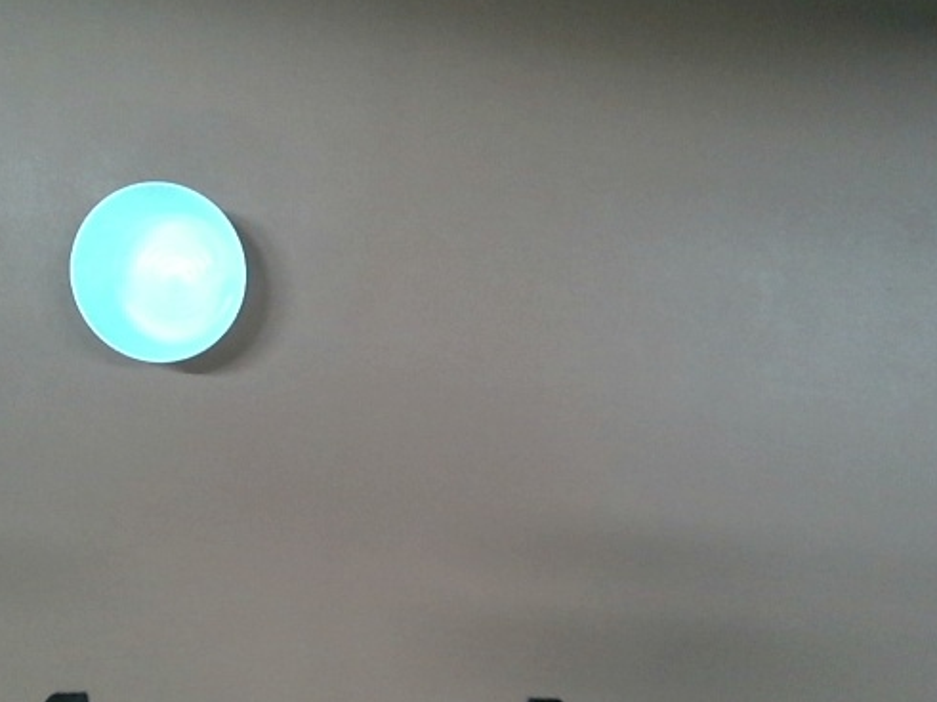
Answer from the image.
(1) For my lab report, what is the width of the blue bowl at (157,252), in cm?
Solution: Around 12.0 cm
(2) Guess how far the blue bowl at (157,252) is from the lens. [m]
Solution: Around 0.532 m
